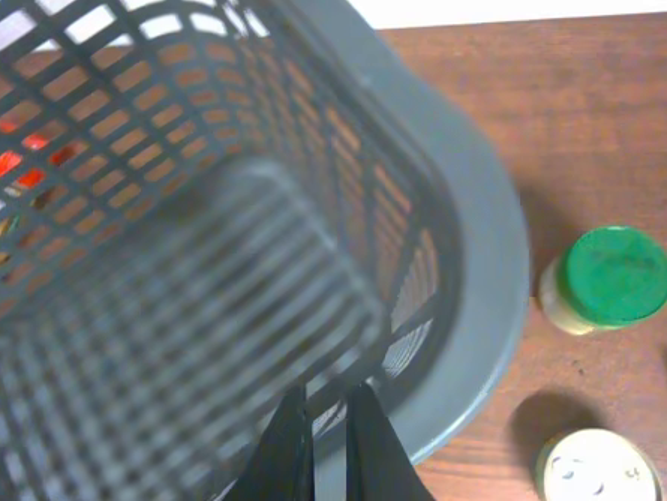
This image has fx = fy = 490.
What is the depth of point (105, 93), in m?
0.327
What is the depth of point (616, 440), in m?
0.335
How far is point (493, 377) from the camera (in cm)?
13.3
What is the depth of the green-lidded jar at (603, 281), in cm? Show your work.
Physical span ~ 6.3 cm
Opposite edges: (582, 238), (626, 326)
Span in pixels = sqrt((626 - 582)**2 + (326 - 238)**2) = 98 px
Distance = focal length * physical span / span in pixels = 490 * 6.3 / 98 = 31.5 cm
